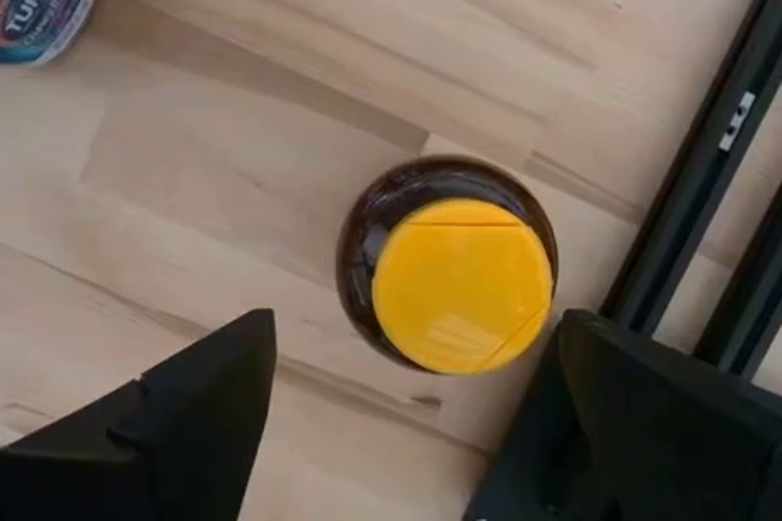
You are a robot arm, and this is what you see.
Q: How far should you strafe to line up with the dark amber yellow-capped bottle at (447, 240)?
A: right 9 mm
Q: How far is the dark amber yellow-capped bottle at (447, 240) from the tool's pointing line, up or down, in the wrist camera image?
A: up 3 mm
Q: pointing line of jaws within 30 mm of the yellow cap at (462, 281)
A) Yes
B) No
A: A)
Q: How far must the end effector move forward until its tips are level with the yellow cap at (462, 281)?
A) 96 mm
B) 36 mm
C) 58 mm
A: B)
